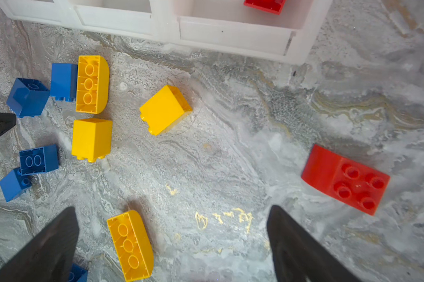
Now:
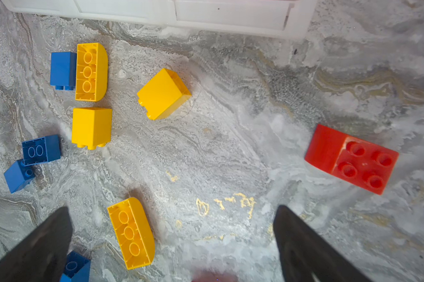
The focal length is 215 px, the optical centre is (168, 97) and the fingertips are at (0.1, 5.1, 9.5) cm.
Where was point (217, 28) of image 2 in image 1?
[220, 48]
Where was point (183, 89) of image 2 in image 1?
[184, 105]
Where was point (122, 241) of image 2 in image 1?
[121, 253]
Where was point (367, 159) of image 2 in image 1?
[361, 181]
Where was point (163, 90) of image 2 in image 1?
[165, 107]
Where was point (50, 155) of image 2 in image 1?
[48, 166]
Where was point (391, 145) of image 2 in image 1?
[382, 167]
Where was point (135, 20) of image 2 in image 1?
[139, 36]
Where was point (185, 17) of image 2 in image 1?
[188, 37]
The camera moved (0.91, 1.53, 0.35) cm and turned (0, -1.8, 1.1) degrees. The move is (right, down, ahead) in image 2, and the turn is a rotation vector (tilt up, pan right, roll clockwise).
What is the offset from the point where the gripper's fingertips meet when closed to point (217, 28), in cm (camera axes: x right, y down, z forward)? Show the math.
Match in image 1: (220, 48)
Lens distortion: small
Corrected for the turn = (220, 48) rotated by (0, 1.8, -1.1) degrees = (226, 47)
Shift in y = 47 − 28 = 19 px
Pixels from centre = 47 − 97 = -50 px
Depth = (focal length × move down − pixels from centre × move ahead) ÷ shift = (215 × 1.53 − (-50) × 0.35) ÷ 19 = (328.95 − (-17.5)) ÷ 19 = 346.45 ÷ 19 = 18.2 cm
Right of the camera ≈ 4.1 cm
Down from the camera ≈ -5.5 cm
Offset = (right, down, depth) − fingertips = (4.1, -5.5, 18.2) − (0.1, 5.1, 9.5) = (4.0, -10.6, 8.7) cm
Between the fingers? no
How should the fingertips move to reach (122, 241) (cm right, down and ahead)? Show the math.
Match in image 1: (121, 253)
Lens distortion: small
Corrected for the turn = (121, 253) rotated by (0, 1.8, -1.1) degrees = (131, 253)
Shift in y = 253 − 241 = 12 px
Pixels from centre = 253 − 97 = 156 px
Depth = (focal length × move down − pixels from centre × move ahead) ÷ shift = (215 × 1.53 − 156 × 0.35) ÷ 12 = (328.95 − 54.6) ÷ 12 = 274.35 ÷ 12 = 22.9 cm
Right of the camera ≈ -5.0 cm
Down from the camera ≈ 14.3 cm
Offset = (right, down, depth) − fingertips = (-5.0, 14.3, 22.9) − (0.1, 5.1, 9.5) = (-5.1, 9.2, 13.4) cm
Between the fingers? no
